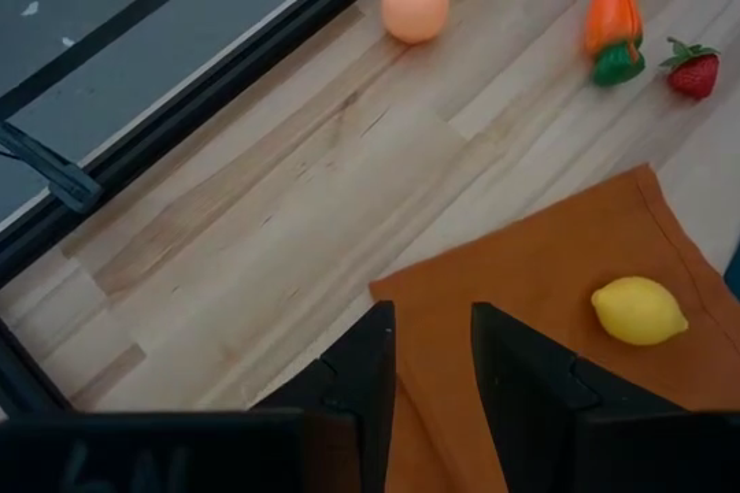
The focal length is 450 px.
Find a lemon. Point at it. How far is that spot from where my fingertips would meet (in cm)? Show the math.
Where the fingertips would meet: at (436, 328), depth ≈ 11.0 cm
Lemon: at (640, 314), depth ≈ 27.5 cm
Ahead = object depth − fingertip depth = 27.5 − 11.0 = 16.5 cm
Right of the fingertips ≈ 14.3 cm
Down from the fingertips ≈ 2.0 cm
Total distance = √(ahead² + right² + down²) = √(16.5² + 14.3² + 2.0²) = 21.9 cm
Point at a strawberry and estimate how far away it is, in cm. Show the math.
Pixel: (695, 62)
Edges: (665, 61), (716, 77)
Apparent size = √((716 − 665)² + (77 − 61)²) = 53 px
Actual size ≈ 3.9 cm
Depth = focal length × actual size ÷ apparent size = 450 × 3.9 ÷ 53 = 33.1 cm
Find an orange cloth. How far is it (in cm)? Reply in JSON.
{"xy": [603, 237], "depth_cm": 31.9}
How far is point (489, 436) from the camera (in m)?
0.267
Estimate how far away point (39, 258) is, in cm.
31.0
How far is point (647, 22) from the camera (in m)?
0.374
